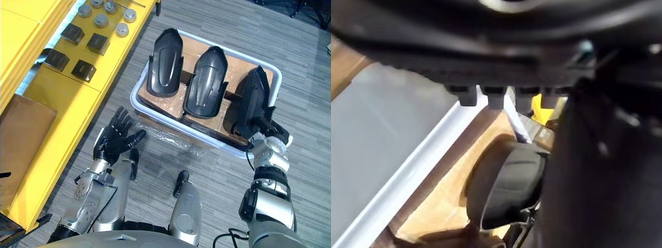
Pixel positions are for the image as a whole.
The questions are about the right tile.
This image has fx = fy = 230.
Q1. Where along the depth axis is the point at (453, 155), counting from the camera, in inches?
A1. 12.6 in

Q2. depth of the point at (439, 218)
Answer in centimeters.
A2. 34.3 cm

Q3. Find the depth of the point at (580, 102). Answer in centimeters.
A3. 5.2 cm

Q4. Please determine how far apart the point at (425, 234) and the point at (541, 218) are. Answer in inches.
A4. 12.1 in

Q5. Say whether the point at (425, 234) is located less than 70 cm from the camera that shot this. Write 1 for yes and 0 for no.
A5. 1

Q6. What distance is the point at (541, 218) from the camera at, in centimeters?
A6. 6.9 cm

